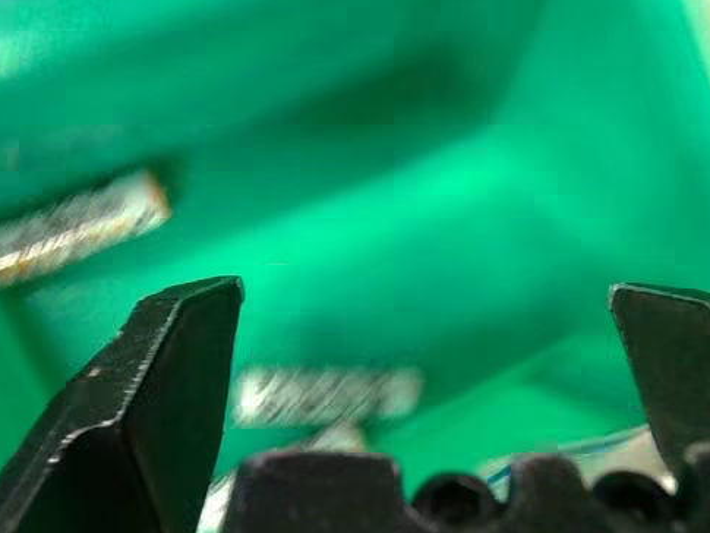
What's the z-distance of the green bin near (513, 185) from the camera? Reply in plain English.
Roughly 16.7cm.
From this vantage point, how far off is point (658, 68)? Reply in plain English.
10.9cm or so.
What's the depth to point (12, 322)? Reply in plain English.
Point (12, 322) sits about 14.2cm away.
